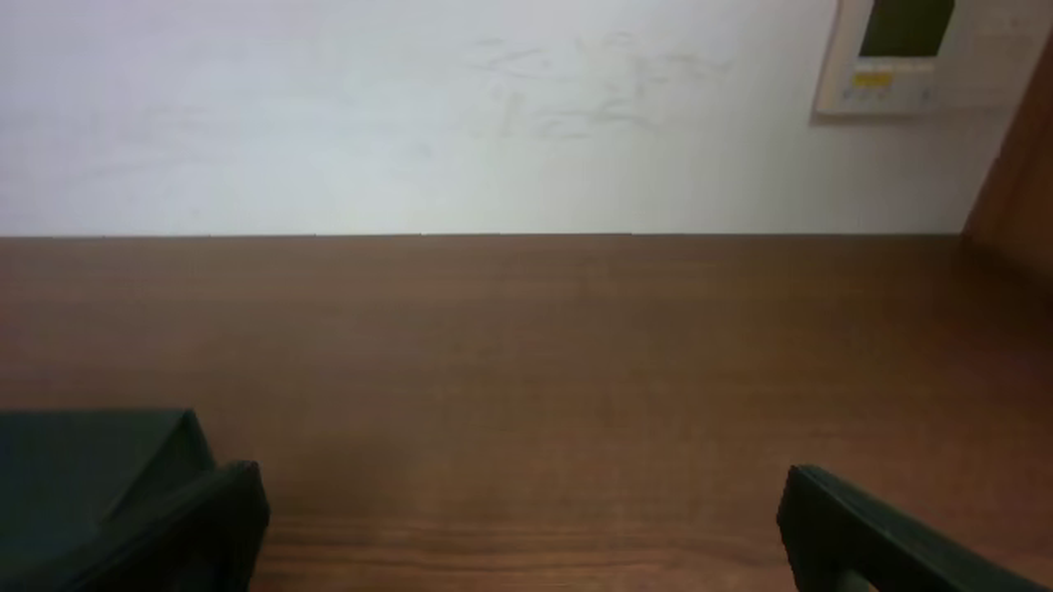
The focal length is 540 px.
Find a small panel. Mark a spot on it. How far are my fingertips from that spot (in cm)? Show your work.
Where the fingertips would meet: pixel (520, 490), depth ≈ 9.5 cm
Small panel: pixel (922, 51), depth ≈ 51.9 cm
Ahead = object depth − fingertip depth = 51.9 − 9.5 = 42.4 cm
Right of the fingertips ≈ 39.3 cm
Down from the fingertips ≈ -27.3 cm
Straight-line distance = √(ahead² + right² + down²) = √(42.4² + 39.3² + (-27.3)²) = 63.9 cm
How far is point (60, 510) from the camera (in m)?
0.20
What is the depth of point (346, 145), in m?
0.58
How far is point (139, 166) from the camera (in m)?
0.58
